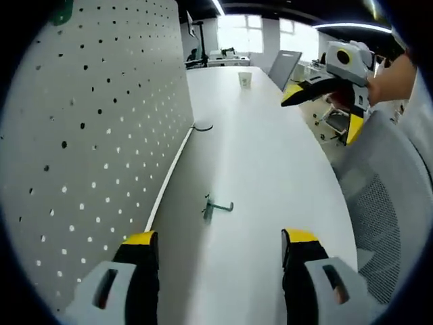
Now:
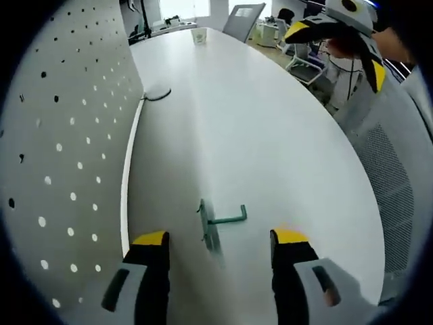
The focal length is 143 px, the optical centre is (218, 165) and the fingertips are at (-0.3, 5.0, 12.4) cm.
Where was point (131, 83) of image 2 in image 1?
[183, 106]
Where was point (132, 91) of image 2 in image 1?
[183, 113]
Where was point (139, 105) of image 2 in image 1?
[188, 132]
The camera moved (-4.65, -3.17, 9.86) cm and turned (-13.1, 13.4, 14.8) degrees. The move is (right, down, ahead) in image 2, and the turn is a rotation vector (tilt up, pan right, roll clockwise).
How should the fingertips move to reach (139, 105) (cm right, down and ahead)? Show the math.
Same point in image 1: (188, 132)
Lens distortion: too large to triangulate
Estimated depth ≈ 21.4 cm
Right of the camera ≈ -14.5 cm
Down from the camera ≈ -10.9 cm
Offset = (right, down, depth) - fingertips = (-14.5, -10.9, 21.4) - (-0.3, 5.0, 12.4) = (-14.2, -15.9, 9.0) cm
Between the fingers? no
